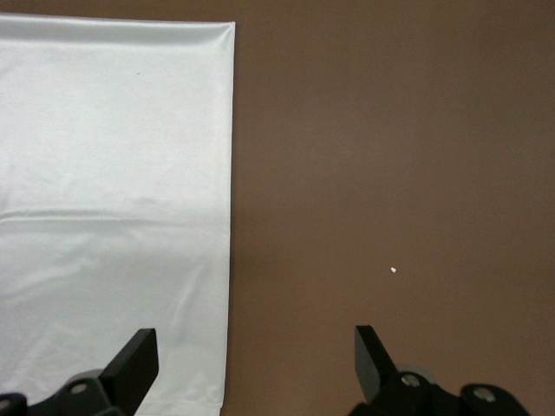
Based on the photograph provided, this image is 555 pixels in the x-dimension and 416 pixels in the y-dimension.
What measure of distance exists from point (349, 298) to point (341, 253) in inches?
3.35

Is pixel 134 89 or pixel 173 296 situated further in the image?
pixel 173 296

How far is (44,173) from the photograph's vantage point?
22.38 inches

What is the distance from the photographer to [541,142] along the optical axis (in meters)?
0.58

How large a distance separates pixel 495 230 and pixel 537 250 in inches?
3.48

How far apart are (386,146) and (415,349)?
0.38 meters

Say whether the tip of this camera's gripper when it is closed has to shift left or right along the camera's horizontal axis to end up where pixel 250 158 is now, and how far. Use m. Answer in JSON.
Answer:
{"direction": "left", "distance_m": 0.039}

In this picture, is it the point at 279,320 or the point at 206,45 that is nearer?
the point at 206,45

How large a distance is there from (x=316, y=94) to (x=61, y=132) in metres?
0.44

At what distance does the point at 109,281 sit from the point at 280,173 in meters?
0.36

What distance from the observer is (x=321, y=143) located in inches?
22.61

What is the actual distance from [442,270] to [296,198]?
296mm

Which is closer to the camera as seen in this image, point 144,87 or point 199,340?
point 144,87

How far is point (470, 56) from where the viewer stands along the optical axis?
56.2cm

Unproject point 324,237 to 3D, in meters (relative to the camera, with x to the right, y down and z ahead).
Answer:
(0.080, 0.050, 0.592)

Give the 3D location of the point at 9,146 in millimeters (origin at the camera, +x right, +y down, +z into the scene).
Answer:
(-456, -107, 562)

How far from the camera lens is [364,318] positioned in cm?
61.0

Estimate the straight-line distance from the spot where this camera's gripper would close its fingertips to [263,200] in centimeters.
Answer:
42.6

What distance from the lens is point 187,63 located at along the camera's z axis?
55.4 centimetres

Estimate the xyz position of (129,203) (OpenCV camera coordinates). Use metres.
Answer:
(-0.259, -0.011, 0.577)

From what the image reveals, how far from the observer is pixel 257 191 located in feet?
1.91

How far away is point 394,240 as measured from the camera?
594 millimetres

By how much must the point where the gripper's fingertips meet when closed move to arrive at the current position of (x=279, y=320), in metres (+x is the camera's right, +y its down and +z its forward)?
(0.011, 0.141, 0.443)

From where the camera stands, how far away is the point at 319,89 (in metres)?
0.56

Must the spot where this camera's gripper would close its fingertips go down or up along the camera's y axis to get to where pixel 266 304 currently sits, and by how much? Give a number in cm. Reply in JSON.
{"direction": "down", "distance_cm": 11.2}
